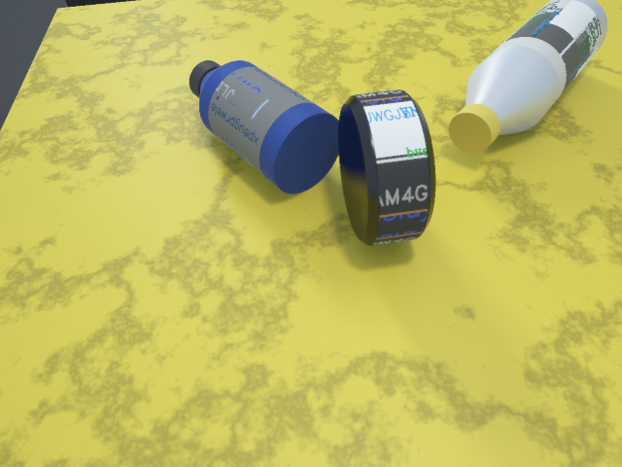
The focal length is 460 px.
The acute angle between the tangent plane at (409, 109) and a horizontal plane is 6°.
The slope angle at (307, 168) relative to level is 90°.
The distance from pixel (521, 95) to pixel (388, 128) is 13.5 cm.
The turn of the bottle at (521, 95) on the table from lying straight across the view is 50°.
